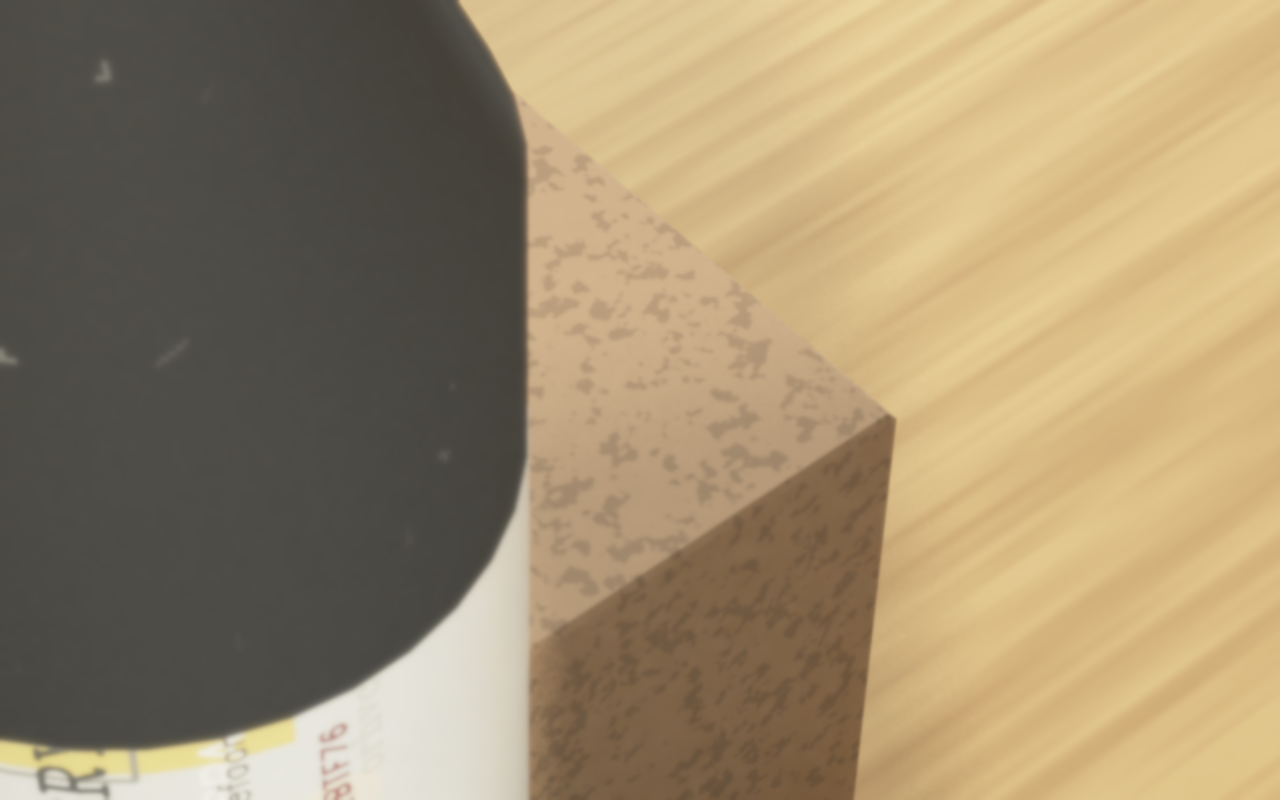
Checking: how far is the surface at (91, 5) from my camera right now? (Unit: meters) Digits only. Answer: 0.296
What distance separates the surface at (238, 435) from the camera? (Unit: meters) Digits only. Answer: 0.314
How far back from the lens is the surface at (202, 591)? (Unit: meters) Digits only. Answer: 0.325
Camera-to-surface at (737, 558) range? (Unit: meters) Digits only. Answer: 0.450
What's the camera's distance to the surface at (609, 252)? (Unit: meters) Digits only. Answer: 0.472
